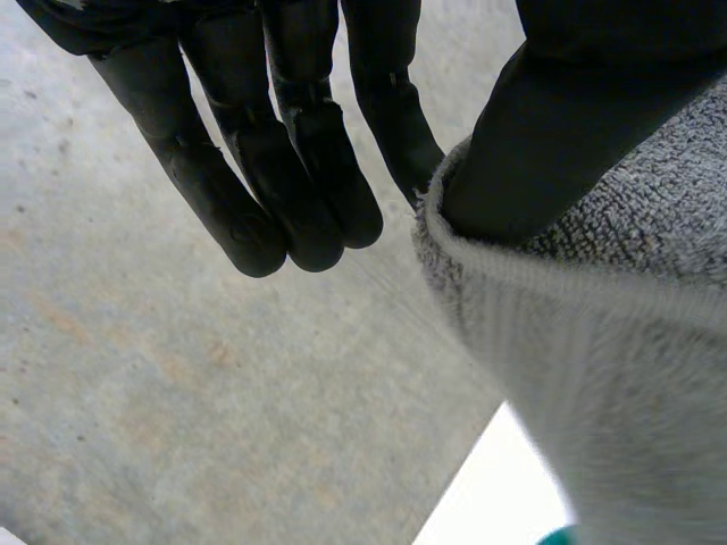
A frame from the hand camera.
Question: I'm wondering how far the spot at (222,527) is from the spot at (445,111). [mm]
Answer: A string stretched from the spot at (445,111) to the spot at (222,527) would measure 749 millimeters.

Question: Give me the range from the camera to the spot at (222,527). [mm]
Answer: The camera is separated from the spot at (222,527) by 610 millimeters.

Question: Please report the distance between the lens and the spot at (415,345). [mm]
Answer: The distance from the camera to the spot at (415,345) comes out to 716 millimeters.

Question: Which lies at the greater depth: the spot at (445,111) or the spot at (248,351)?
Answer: Depth comparison of the spot at (445,111) and the spot at (248,351): the farther is the spot at (445,111).

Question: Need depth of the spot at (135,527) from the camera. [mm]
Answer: Looking through the camera, the spot at (135,527) is about 587 millimeters away.

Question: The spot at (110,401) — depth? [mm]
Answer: The spot at (110,401) is at a depth of 597 millimeters.

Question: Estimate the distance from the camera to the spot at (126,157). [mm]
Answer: The spot at (126,157) is at a depth of 630 millimeters.

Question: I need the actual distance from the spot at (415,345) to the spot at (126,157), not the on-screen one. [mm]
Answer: Taking depth into account, the spot at (415,345) and the spot at (126,157) are 512 millimeters apart.

